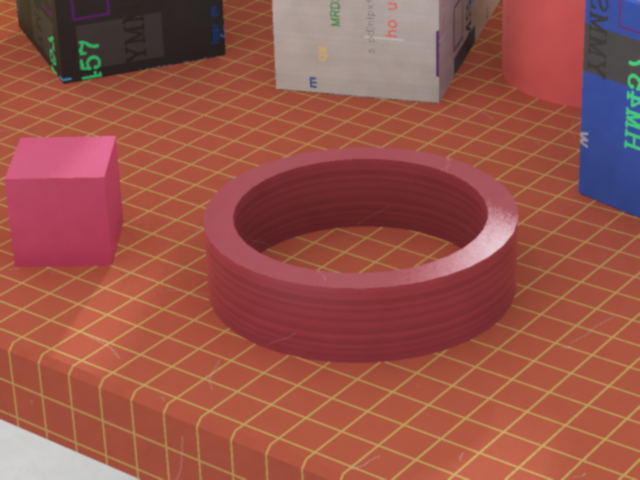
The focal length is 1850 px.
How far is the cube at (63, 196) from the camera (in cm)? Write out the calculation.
Physical size ≈ 4.3 cm
Endpoints: (62, 137), (65, 266)
Apparent size = √((65 − 62)² + (266 − 137)²) = 129 px
Depth = focal length × physical size / apparent size = 1850 × 4.3 / 129 = 61.7 cm
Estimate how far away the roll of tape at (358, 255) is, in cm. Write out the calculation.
Physical size ≈ 9.0 cm
Endpoints: (206, 255), (516, 255)
Apparent size = 516 − 206 = 310 px
Depth = focal length × physical size / apparent size = 1850 × 9.0 / 310 = 53.7 cm
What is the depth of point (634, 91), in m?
0.578
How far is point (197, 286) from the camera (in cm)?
56.4
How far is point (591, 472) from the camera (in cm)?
47.1
